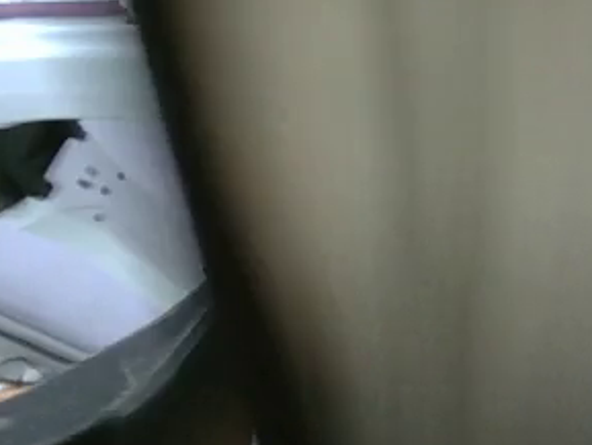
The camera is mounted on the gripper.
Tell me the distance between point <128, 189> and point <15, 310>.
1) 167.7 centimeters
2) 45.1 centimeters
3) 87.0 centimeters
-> 2) 45.1 centimeters
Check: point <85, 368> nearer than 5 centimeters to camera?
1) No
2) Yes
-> 1) No
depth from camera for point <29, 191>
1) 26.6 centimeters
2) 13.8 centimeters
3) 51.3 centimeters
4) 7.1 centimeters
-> 3) 51.3 centimeters
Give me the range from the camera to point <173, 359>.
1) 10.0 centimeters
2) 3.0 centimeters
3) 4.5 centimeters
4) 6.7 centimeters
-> 1) 10.0 centimeters
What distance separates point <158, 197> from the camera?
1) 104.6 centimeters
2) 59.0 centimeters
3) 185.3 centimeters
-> 2) 59.0 centimeters
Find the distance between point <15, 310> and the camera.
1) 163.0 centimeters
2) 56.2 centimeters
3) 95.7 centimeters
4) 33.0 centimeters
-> 3) 95.7 centimeters
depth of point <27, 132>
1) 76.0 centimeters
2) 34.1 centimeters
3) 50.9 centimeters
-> 3) 50.9 centimeters
